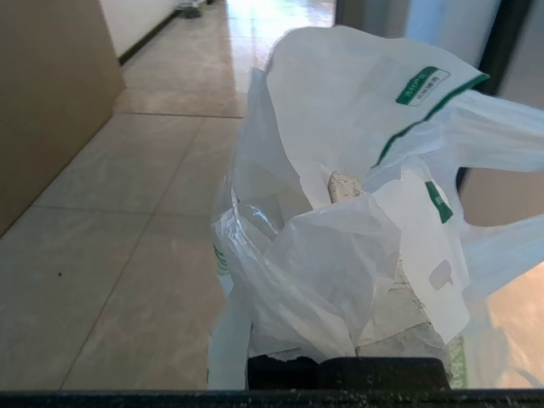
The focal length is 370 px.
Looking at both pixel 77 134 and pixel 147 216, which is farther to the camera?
pixel 77 134

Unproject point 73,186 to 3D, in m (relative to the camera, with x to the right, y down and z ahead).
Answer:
(-0.683, -0.062, 1.297)

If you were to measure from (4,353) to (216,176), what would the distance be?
752 millimetres

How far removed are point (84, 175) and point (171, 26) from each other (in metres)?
1.722

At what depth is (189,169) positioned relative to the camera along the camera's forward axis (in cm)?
134.9

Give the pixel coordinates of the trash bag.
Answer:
(338, 142)

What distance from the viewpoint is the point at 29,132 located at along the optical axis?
1.204 metres

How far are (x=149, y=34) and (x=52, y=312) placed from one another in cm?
205.4

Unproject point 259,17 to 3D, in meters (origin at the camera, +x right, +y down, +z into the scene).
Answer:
(-0.096, -1.409, 2.774)

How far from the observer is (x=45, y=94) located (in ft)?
4.144

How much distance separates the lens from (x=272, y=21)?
2.696 m

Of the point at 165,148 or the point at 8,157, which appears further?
the point at 165,148

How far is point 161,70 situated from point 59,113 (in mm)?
837

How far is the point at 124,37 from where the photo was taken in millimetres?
2125

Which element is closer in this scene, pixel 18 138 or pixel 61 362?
pixel 61 362

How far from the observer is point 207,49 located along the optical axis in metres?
2.282

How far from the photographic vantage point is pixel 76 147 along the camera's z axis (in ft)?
4.694

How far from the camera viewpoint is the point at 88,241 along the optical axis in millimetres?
1098
